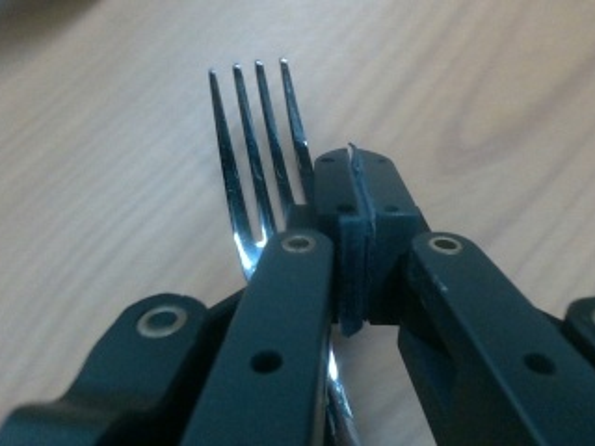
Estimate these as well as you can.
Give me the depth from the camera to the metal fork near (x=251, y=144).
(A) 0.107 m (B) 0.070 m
A
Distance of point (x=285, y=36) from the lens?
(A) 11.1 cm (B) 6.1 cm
A
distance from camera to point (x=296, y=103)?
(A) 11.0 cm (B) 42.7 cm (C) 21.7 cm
A
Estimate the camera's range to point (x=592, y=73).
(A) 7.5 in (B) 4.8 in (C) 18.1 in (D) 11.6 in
B
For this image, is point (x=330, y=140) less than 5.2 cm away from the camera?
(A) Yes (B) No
B
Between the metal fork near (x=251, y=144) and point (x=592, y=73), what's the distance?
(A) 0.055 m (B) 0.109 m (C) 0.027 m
B
